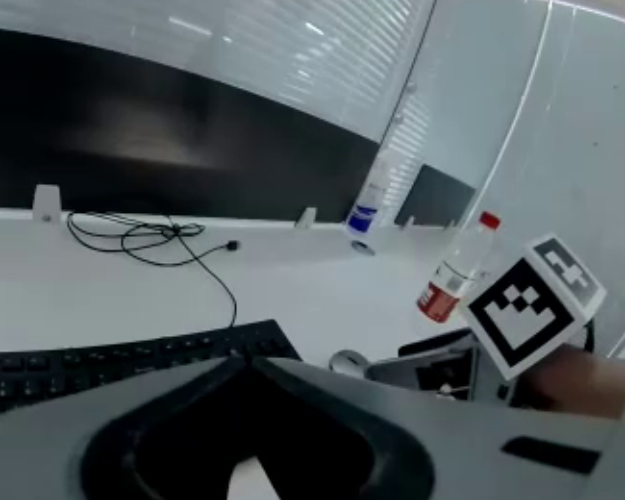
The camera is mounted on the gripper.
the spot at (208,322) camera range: 31.9 centimetres
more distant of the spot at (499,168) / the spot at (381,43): the spot at (499,168)
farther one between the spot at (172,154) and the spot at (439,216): the spot at (439,216)
